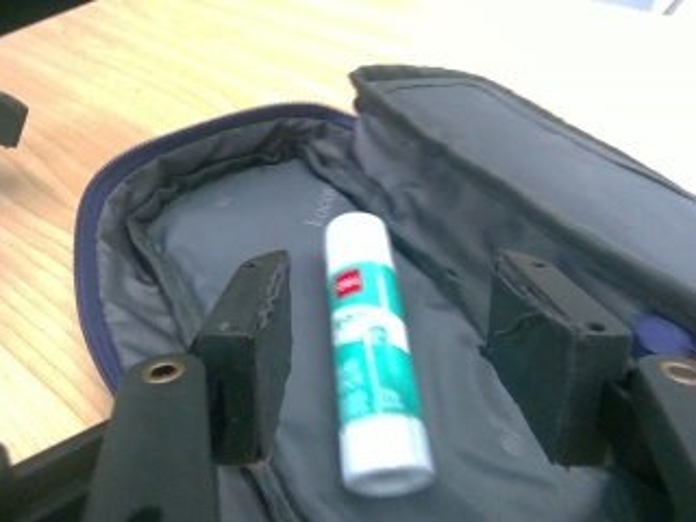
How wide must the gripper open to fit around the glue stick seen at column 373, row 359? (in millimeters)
23 mm
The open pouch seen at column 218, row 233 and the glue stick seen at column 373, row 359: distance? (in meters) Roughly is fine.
Roughly 0.10 m.
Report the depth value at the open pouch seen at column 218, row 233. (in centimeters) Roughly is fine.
Maybe 21 cm.
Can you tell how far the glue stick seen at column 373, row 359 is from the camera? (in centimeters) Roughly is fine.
Approximately 14 cm.
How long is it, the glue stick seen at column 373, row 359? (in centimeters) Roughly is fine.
I'd guess 10 cm.
